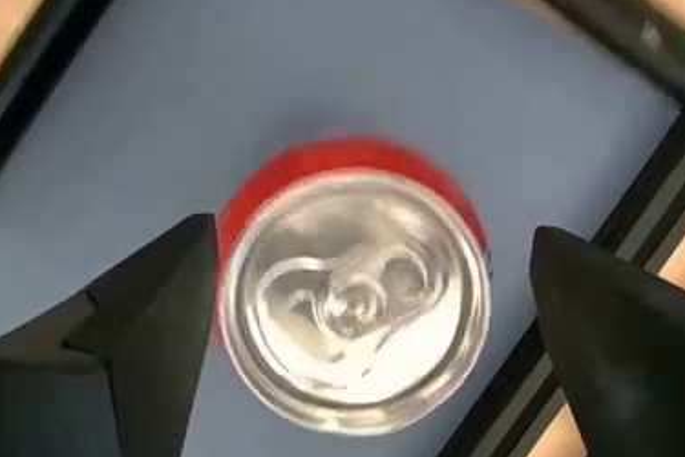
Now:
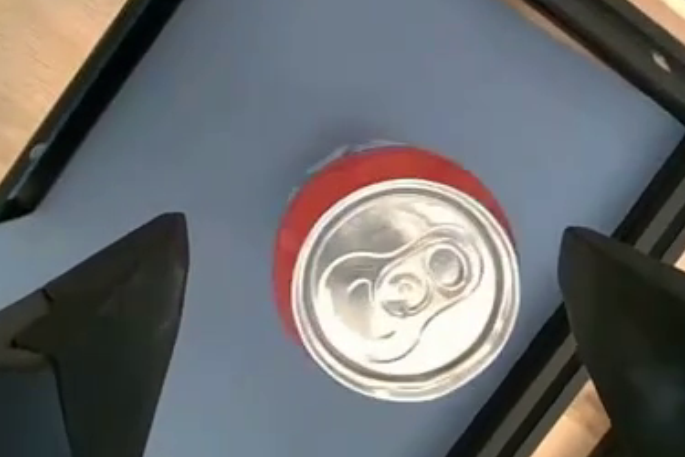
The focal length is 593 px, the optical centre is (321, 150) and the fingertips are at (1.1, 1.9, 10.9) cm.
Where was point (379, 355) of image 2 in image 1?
[327, 380]
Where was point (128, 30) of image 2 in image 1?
[67, 12]
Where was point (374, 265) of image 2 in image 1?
[320, 274]
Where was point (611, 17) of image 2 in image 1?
out of view
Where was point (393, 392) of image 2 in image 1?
[344, 423]
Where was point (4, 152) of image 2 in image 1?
out of view
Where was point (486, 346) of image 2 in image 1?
[452, 368]
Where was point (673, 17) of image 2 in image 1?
out of view
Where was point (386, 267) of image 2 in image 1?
[333, 276]
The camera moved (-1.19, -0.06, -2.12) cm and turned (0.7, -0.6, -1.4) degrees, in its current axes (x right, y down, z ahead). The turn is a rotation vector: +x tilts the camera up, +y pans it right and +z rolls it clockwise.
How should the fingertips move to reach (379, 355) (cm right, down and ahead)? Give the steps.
Same point in image 1: (327, 380)
Lens distortion: small
Corrected for the turn = (327, 380) rotated by (-0.7, 0.6, 1.4) degrees = (328, 389)
Parallax in x = 328 - 379 = -51 px
Pixels from centre = 328 - 321 = 7 px
Depth = (focal length * move right - pixels from centre * move ahead) / parallax = (593 * (-1.19) - 7 * (-2.12)) / (-51) = (-705.67 - (-14.84)) / (-51) = -690.83 / (-51) = 13.5 cm
Right of the camera = (x - centre x) * depth / focal length = (379 - 321) * 13.5 / 593 = 1.3 cm
Down from the camera = (y - centre y) * depth / focal length = (355 - 150) * 13.5 / 593 = 4.7 cm
Offset = (right, down, depth) - fingertips = (1.3, 4.7, 13.5) - (1.1, 1.9, 10.9) = (0.2, 2.8, 2.6) cm
Is that point where the fingertips would close? no
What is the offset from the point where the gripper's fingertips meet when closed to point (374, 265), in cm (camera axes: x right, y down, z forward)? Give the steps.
Same point in image 1: (320, 274)
Lens distortion: small
Corrected for the turn = (320, 274) rotated by (-0.7, 0.6, 1.4) degrees = (323, 282)
Parallax in x = 323 - 374 = -51 px
Pixels from centre = 323 - 321 = 2 px
Depth = (focal length * move right - pixels from centre * move ahead) / parallax = (593 * (-1.19) - 2 * (-2.12)) / (-51) = (-705.67 - (-4.24)) / (-51) = -701.43 / (-51) = 13.8 cm
Right of the camera = (x - centre x) * depth / focal length = (374 - 321) * 13.8 / 593 = 1.2 cm
Down from the camera = (y - centre y) * depth / focal length = (265 - 150) * 13.8 / 593 = 2.7 cm
Offset = (right, down, depth) - fingertips = (1.2, 2.7, 13.8) - (1.1, 1.9, 10.9) = (0.1, 0.8, 2.9) cm
Is that point where the fingertips would close? no
